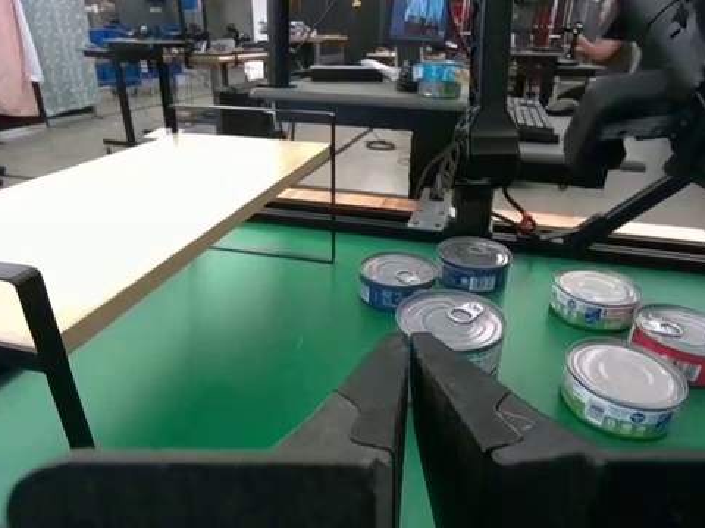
Prompt: What is the remaining forward travel for the fingers to reach the cans at (451, 326)?
A) 23.1 centimeters B) 14.5 centimeters C) 9.2 centimeters D) 36.6 centimeters
Response: A)

Prompt: Which way to the cans at (451, 326) from the tool tip, left or right?
A) right B) left
Response: A)

